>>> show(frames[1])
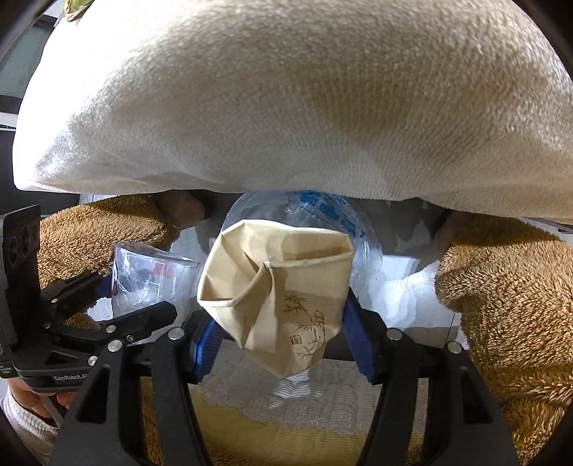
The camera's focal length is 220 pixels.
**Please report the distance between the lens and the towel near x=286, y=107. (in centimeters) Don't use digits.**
six centimetres

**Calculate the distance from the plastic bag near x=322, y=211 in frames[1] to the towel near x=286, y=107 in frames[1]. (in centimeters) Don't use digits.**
thirty-nine centimetres

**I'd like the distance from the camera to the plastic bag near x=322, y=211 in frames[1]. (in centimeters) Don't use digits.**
forty-five centimetres

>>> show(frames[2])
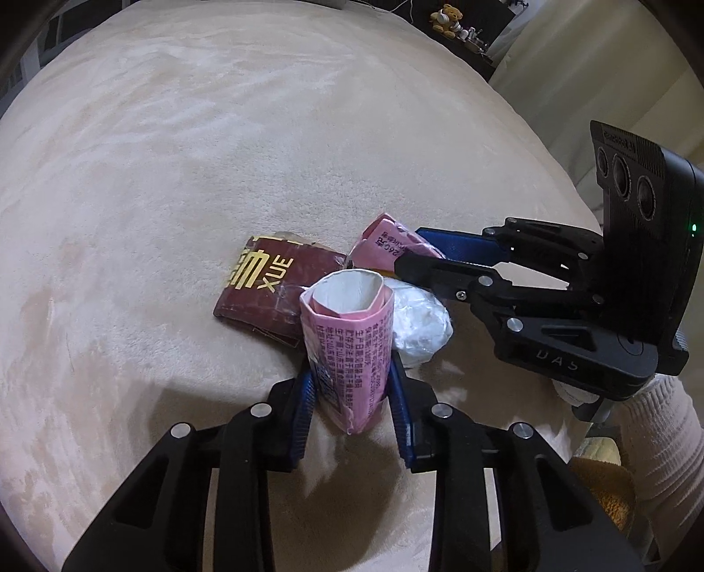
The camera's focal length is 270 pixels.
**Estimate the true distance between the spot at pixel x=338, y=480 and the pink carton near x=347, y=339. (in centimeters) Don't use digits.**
eight centimetres

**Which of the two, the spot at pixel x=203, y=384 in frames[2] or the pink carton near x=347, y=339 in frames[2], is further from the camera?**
the spot at pixel x=203, y=384 in frames[2]

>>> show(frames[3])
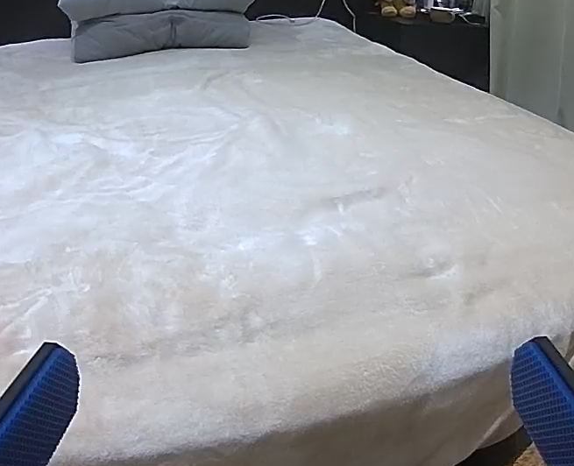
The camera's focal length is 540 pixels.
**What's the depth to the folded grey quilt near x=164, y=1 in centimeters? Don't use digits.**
one hundred sixty-six centimetres

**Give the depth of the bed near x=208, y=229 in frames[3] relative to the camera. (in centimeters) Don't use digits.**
sixty-nine centimetres

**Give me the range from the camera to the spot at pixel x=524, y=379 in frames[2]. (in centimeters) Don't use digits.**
eighteen centimetres

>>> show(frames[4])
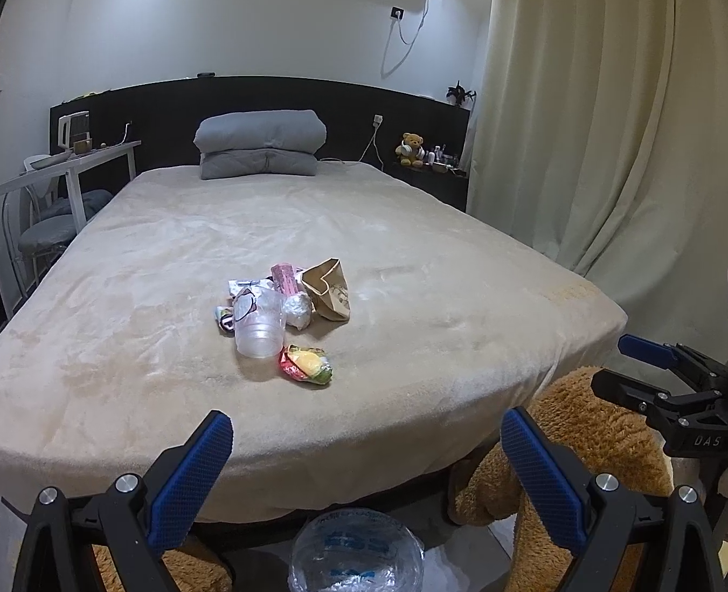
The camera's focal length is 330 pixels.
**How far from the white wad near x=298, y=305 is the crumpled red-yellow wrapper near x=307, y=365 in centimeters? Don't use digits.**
nine centimetres

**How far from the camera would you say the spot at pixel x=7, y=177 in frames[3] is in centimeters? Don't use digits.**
eighty-three centimetres

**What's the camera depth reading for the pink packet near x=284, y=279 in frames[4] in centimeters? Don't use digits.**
fifty-one centimetres

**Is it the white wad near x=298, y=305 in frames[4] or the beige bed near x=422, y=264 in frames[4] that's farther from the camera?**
the beige bed

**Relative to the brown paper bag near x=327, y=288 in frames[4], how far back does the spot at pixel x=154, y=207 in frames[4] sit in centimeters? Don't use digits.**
fifty centimetres

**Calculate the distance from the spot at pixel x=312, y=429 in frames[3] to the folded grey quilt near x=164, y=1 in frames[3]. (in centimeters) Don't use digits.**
one hundred fifty-eight centimetres

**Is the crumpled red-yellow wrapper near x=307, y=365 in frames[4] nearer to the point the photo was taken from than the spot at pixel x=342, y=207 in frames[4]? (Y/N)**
Y

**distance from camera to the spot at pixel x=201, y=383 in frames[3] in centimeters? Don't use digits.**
forty-nine centimetres

